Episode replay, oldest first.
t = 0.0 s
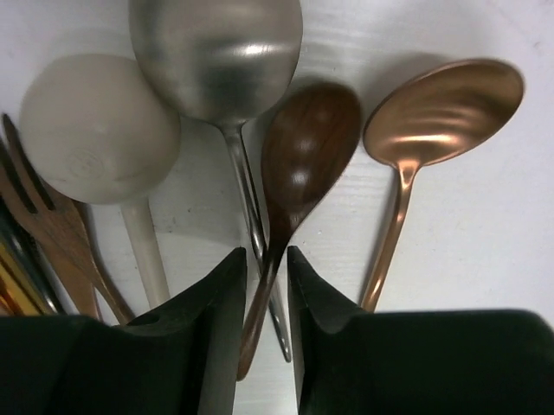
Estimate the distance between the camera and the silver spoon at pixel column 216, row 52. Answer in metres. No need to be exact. 0.09 m
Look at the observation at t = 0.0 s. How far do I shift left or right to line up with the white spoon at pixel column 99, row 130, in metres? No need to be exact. 0.04 m left
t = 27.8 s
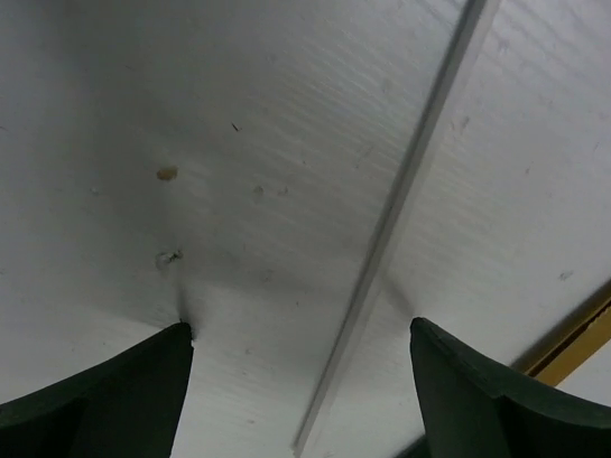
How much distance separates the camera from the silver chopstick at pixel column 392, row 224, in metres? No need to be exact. 0.13 m
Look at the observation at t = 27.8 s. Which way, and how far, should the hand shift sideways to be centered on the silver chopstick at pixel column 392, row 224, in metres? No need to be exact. 0.03 m right
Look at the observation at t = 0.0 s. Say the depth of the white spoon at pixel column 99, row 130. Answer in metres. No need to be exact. 0.09 m
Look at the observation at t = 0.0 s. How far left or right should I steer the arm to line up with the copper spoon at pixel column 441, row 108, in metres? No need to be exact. 0.06 m right
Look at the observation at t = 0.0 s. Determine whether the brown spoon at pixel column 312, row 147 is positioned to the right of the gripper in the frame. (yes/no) yes
